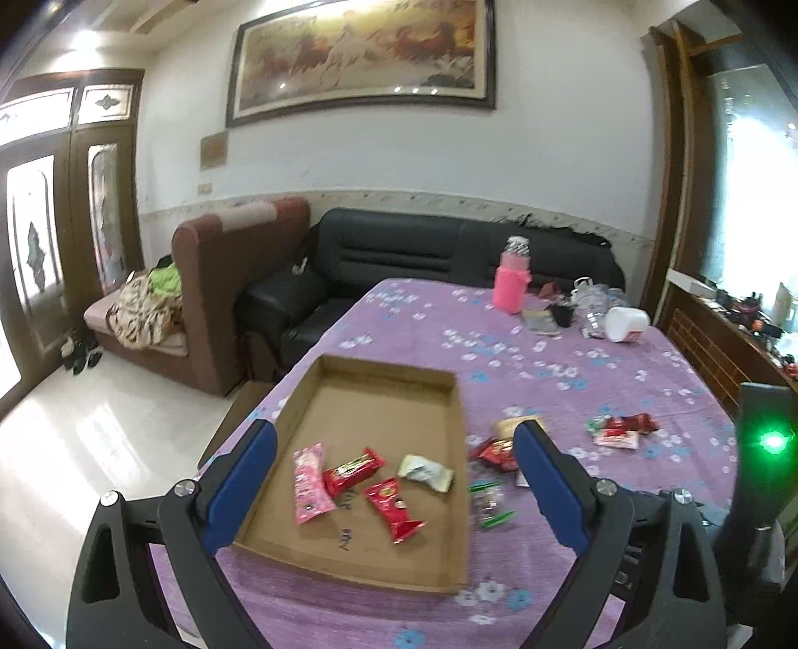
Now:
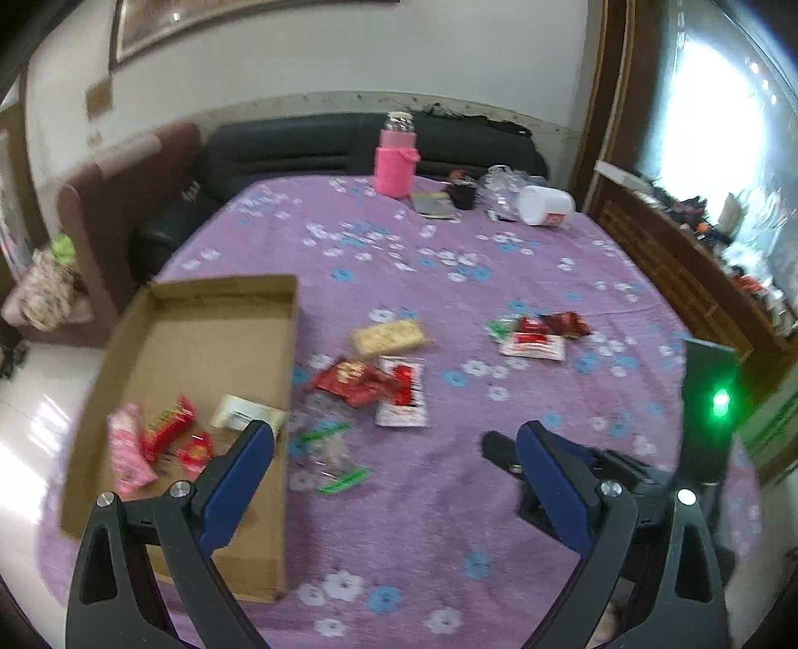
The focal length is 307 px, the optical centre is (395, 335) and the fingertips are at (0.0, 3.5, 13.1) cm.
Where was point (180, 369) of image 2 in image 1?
[353, 428]
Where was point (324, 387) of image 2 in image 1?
[484, 457]
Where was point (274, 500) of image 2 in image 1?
[452, 530]
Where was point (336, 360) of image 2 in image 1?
[491, 440]
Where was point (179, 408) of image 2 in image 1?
[369, 458]
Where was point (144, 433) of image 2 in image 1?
[331, 472]
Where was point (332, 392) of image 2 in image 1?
[489, 461]
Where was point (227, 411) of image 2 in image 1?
[412, 466]
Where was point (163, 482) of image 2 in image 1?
[346, 512]
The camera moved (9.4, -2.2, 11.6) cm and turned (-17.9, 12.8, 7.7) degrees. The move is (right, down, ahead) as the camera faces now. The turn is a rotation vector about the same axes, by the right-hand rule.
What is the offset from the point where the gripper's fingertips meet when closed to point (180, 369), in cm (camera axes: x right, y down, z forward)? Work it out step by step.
In image 1: (353, 428)
Lens distortion: too large to triangulate
Estimated depth ≈ 25.5 cm
Right of the camera ≈ -21.9 cm
Down from the camera ≈ 3.4 cm
From the fingertips = (right, down, depth) - fingertips = (-21.9, 3.4, 25.5) - (0.0, 3.5, 13.1) = (-21.9, -0.1, 12.4) cm
Would closing now pinch that exact spot? no
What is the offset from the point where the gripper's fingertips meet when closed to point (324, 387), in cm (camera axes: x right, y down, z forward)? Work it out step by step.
In image 1: (484, 457)
Lens distortion: too large to triangulate
Estimated depth ≈ 25.3 cm
Right of the camera ≈ -6.1 cm
Down from the camera ≈ 4.3 cm
From the fingertips = (right, down, depth) - fingertips = (-6.1, 4.3, 25.3) - (0.0, 3.5, 13.1) = (-6.1, 0.8, 12.2) cm
Would closing now pinch that exact spot? no
